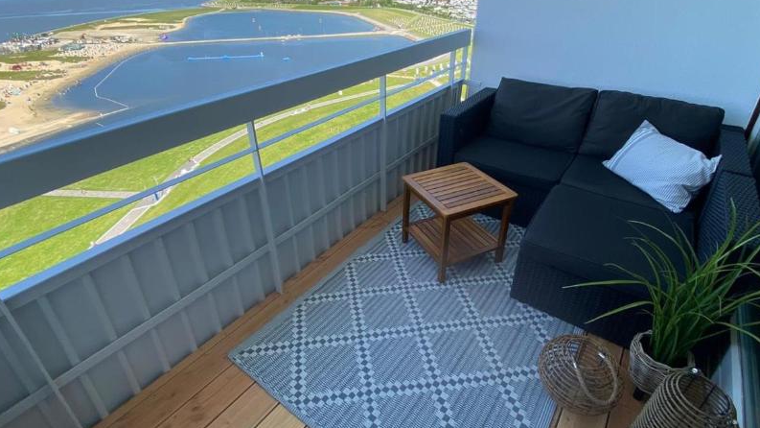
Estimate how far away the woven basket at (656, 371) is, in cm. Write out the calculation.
Edges: (636, 390), (692, 355)
Physical size ≈ 23.7 cm
Size in pixels = √((692 − 636)² + (390 − 355)²) = 66 px
Focal length ≈ 380 px
Depth = focal length × physical size ÷ size in pixels = 380 × 23.7 ÷ 66 = 136.5 cm
